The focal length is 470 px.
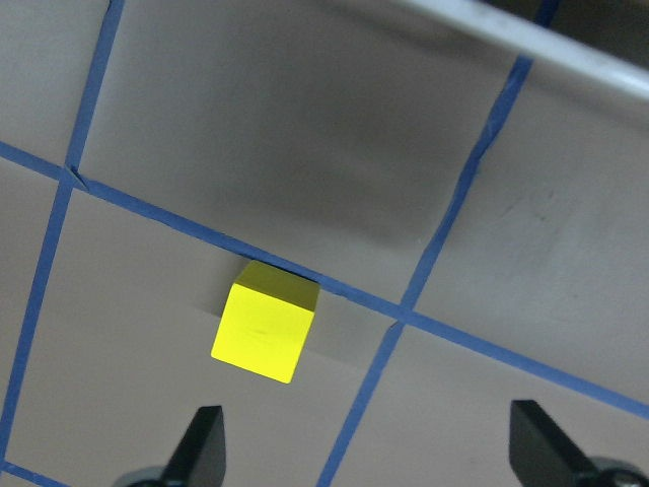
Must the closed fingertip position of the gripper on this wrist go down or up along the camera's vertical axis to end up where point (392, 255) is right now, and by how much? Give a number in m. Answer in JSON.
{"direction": "up", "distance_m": 0.051}

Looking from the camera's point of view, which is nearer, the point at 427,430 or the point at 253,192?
the point at 253,192

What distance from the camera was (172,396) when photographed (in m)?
0.338

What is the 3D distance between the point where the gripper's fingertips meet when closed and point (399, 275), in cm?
15.7

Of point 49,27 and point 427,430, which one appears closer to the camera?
point 49,27

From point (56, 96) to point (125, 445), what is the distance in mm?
250

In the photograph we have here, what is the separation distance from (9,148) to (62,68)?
0.064 m

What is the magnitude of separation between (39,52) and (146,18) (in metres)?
0.072

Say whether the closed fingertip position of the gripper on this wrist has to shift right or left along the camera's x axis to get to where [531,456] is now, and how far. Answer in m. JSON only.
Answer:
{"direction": "right", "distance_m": 0.044}

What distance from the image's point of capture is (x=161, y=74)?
0.950ft

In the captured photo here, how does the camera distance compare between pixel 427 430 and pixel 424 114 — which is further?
pixel 427 430

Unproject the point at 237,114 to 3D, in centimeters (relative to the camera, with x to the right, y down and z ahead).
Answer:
(-5.6, -8.2, 29.2)

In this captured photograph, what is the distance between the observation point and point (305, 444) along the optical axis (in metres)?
0.340

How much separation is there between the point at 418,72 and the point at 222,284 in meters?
0.184

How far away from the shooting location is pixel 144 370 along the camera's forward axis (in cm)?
33.5

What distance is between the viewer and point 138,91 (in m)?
0.293

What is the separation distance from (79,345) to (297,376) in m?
0.157

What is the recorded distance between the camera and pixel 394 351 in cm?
32.0

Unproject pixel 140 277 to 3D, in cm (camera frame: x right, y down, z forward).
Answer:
(-12.7, 2.2, 31.9)

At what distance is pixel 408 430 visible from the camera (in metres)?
0.332

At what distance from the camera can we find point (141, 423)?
345 mm

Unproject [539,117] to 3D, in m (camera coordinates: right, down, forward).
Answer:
(0.128, -0.077, 0.283)

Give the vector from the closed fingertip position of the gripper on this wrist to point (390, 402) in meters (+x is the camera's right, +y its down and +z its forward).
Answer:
(0.032, 0.052, 0.168)

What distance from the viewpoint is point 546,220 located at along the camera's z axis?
29.5cm

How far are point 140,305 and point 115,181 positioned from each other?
0.282 feet
